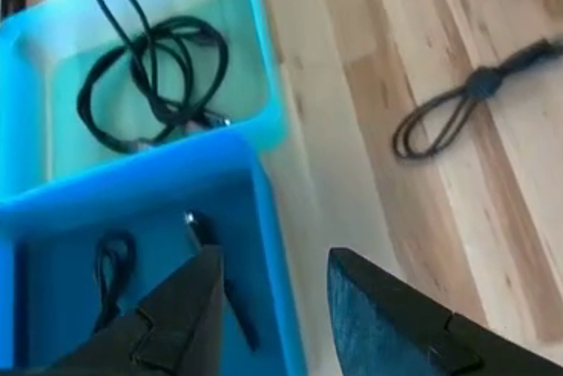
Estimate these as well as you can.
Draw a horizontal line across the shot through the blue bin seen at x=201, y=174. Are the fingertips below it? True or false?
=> true
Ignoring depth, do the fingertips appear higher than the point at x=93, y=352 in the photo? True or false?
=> true
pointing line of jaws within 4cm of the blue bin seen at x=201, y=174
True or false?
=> false
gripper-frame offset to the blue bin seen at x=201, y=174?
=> left 3.9cm, down 6.3cm, forward 27.2cm
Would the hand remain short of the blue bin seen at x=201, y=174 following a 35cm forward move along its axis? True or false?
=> false
